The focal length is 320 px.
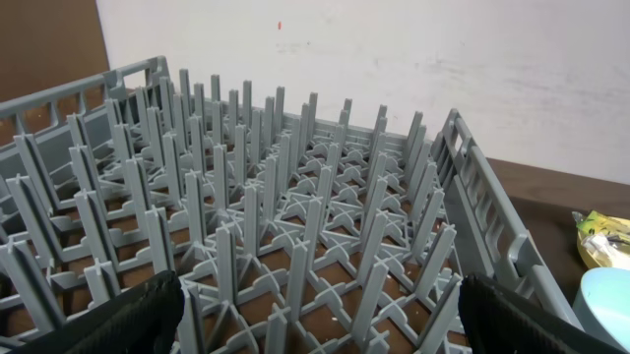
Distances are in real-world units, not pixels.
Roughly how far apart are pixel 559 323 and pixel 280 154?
12.72 inches

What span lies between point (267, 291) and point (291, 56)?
16.98 inches

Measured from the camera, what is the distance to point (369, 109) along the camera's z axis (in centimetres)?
58.9

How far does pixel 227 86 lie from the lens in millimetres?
616

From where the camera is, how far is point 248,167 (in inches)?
16.84

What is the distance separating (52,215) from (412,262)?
1.196 ft

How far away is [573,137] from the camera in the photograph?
1.801 feet

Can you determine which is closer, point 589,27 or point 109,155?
point 109,155

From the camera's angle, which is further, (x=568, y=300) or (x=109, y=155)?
(x=109, y=155)

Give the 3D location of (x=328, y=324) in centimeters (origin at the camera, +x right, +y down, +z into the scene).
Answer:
(0.9, 11.7, 25.4)

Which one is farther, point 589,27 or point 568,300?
point 589,27

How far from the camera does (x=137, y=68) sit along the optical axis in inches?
18.57

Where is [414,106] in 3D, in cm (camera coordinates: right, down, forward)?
(17.4, -12.7, 57.1)

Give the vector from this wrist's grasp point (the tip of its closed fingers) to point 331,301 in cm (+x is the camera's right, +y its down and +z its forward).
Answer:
(1.2, 6.9, 17.0)

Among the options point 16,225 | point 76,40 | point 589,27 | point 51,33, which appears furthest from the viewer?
point 76,40

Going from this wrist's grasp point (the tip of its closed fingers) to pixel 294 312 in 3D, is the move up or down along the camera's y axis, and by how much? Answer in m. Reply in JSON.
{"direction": "down", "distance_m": 0.069}

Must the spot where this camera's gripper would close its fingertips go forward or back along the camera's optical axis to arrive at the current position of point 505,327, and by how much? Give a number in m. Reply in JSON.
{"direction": "back", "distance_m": 0.024}

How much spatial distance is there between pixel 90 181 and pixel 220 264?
6.42 inches

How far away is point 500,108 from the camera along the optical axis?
0.548 meters

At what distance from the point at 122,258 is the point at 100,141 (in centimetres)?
21.5

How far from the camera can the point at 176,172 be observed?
33.8 centimetres

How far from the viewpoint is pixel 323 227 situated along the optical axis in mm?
342

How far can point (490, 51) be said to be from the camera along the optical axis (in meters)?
0.509

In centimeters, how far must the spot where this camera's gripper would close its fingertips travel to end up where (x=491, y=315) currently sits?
4.7

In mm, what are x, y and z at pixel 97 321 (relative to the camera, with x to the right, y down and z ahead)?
(-46, 30, 67)

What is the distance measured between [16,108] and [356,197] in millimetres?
369

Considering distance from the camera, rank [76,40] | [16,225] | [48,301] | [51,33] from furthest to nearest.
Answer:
[76,40] → [51,33] → [16,225] → [48,301]
